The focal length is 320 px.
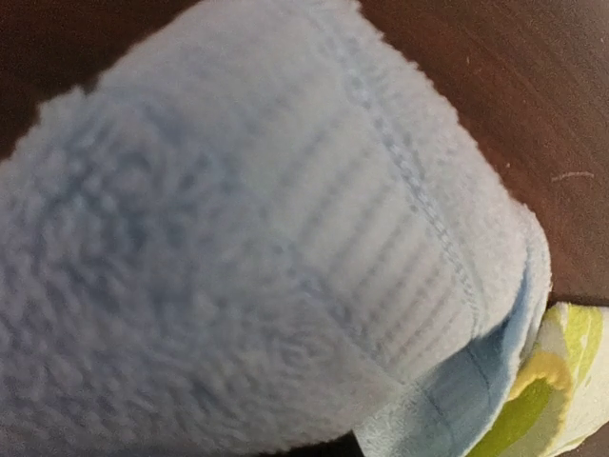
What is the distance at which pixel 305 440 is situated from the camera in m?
0.063

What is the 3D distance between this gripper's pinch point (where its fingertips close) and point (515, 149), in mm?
124

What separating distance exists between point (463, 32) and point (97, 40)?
0.129m

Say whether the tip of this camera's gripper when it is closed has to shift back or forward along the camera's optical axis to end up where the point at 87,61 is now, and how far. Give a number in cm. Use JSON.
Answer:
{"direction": "back", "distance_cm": 2.7}

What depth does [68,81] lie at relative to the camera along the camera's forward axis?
0.212 feet

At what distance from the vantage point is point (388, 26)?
0.090 m

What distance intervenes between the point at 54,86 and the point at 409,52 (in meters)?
0.112

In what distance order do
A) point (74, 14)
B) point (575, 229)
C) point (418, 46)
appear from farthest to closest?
point (575, 229)
point (418, 46)
point (74, 14)

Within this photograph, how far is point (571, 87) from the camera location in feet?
0.412

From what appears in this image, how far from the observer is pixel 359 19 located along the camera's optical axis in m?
0.087

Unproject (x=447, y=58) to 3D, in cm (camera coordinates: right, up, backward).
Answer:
(5.0, 6.6, -9.8)

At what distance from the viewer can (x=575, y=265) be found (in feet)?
0.450

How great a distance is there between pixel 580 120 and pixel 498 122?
84mm

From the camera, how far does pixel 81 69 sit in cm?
6.5

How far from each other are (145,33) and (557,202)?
0.595ft

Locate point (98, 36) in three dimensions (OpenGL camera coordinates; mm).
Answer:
(-62, 58, -65)

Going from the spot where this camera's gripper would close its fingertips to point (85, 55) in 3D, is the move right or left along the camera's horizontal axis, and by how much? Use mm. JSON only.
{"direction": "left", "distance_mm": 66}

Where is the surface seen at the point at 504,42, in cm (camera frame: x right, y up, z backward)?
(8.6, 8.7, -10.7)

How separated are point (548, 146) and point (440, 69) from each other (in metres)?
0.073

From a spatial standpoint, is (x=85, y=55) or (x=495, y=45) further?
(x=495, y=45)

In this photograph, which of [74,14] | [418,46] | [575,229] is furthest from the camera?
[575,229]

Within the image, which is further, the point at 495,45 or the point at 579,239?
the point at 579,239

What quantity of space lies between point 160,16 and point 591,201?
0.730 feet

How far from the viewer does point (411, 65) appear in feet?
0.308

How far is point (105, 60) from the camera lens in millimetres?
67

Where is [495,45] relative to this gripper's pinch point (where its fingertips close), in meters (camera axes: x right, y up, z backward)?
(0.078, 0.136, -0.012)
